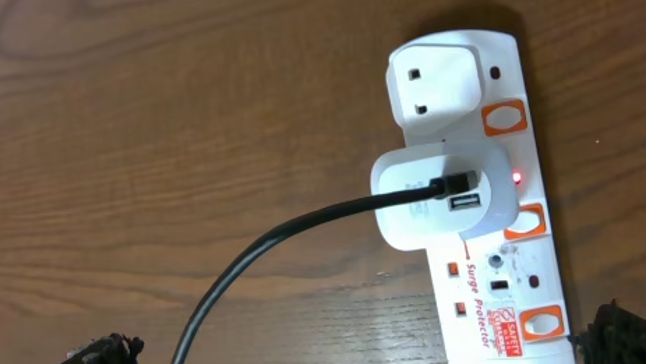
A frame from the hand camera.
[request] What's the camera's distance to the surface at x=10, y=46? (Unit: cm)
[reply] The surface at x=10, y=46 sits about 40.3 cm away.
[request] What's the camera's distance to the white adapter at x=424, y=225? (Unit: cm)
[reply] The white adapter at x=424, y=225 sits about 21.3 cm away.
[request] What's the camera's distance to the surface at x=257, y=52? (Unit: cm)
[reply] The surface at x=257, y=52 sits about 30.8 cm away.
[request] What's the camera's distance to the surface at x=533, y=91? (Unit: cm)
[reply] The surface at x=533, y=91 sits about 24.2 cm away.
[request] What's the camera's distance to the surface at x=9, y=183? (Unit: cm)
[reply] The surface at x=9, y=183 sits about 42.1 cm away.
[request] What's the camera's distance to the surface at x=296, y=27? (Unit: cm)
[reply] The surface at x=296, y=27 sits about 29.5 cm away.
